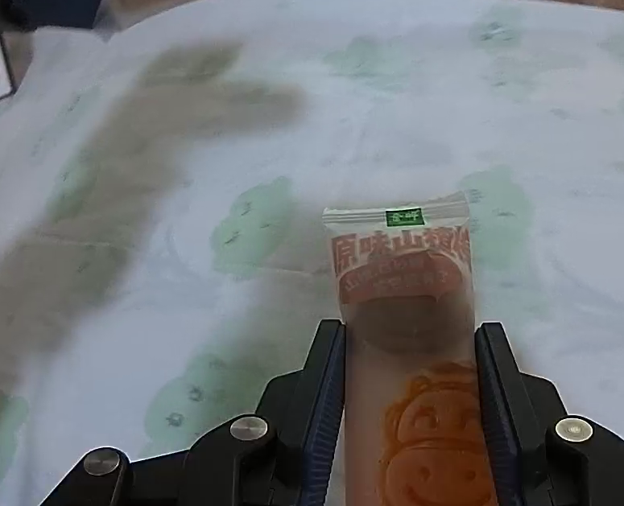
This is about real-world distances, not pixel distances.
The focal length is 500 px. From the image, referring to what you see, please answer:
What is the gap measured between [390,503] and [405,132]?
9.46 inches

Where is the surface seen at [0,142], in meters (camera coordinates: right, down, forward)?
(-0.300, -0.092, 0.393)

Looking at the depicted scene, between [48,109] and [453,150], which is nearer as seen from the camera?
[453,150]

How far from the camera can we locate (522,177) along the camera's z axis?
0.251 m

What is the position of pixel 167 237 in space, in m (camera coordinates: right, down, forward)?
(-0.080, -0.007, 0.266)

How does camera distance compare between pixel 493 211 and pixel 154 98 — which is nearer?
pixel 493 211

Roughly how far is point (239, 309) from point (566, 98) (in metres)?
0.253

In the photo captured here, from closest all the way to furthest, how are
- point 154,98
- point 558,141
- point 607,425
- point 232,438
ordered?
1. point 232,438
2. point 607,425
3. point 558,141
4. point 154,98

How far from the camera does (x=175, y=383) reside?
0.672 ft

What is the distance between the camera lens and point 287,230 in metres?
0.255

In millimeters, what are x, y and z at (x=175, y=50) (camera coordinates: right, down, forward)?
(-139, -190, 440)

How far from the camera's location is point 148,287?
0.245 metres

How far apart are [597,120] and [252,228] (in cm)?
22.6

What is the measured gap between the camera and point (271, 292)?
22.9 cm

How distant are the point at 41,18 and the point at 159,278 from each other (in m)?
0.138

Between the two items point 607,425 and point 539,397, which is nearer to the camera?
point 539,397

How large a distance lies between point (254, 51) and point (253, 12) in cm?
5.0

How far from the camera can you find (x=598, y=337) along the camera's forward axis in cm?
17.9

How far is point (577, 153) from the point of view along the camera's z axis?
256 millimetres

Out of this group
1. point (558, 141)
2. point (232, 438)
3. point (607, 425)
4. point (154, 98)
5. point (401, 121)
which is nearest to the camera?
point (232, 438)

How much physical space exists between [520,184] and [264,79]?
216 mm

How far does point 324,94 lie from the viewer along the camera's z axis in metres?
0.338

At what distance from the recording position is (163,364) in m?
0.212
